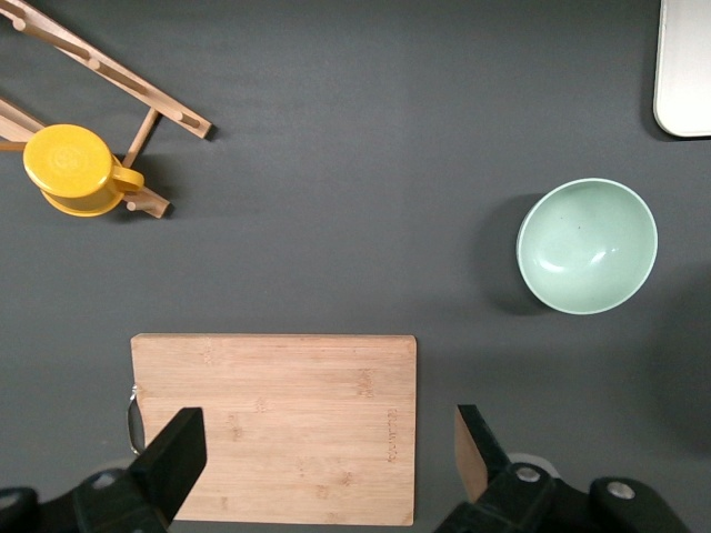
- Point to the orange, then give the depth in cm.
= no orange visible
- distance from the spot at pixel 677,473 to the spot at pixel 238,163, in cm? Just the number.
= 62.6
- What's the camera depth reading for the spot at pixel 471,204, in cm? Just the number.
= 46.9
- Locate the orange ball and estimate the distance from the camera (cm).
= not visible
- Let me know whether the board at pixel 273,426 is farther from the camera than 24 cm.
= yes
